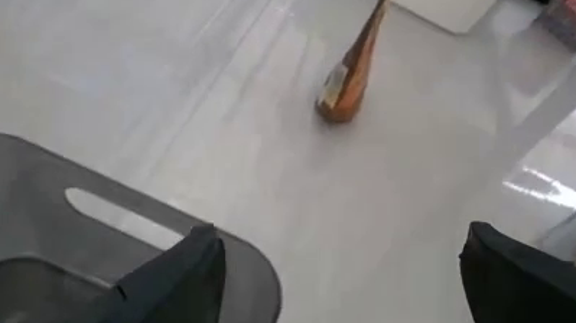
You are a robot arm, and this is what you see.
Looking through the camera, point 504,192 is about 36.8 centimeters away.
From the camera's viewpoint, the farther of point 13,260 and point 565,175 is point 565,175.
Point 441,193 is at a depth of 34.5 centimeters.
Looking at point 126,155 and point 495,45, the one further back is point 495,45.
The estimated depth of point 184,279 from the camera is 7.8 centimeters.
